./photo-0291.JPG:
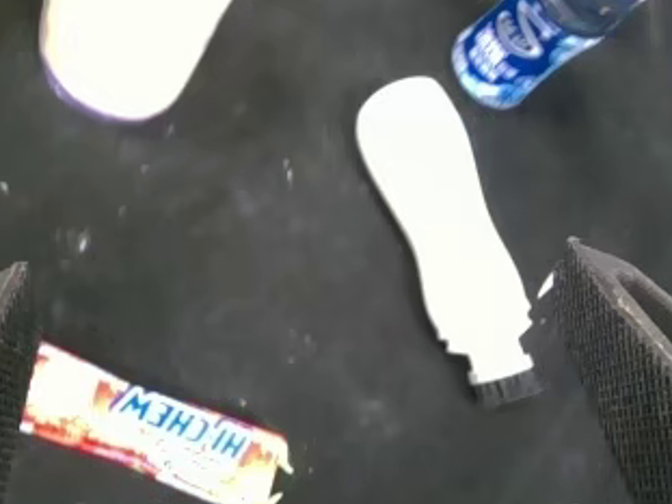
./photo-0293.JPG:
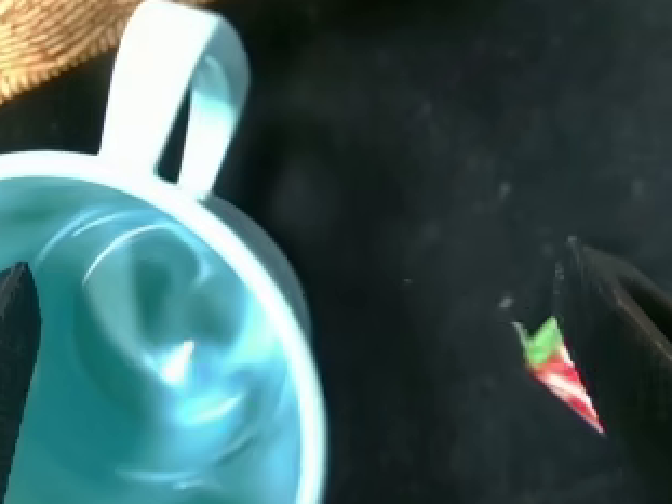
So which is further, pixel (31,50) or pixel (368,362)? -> pixel (368,362)
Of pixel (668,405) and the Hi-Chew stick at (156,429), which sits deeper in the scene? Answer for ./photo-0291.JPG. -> Hi-Chew stick at (156,429)
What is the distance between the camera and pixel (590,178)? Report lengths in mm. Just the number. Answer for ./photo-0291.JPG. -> 415
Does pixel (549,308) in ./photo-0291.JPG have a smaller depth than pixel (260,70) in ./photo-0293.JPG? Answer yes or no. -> No
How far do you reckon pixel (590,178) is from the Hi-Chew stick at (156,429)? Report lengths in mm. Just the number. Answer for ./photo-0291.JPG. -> 292
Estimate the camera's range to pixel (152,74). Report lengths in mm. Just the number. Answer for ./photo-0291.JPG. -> 263
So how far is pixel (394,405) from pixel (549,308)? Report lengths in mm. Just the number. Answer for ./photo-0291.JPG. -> 109
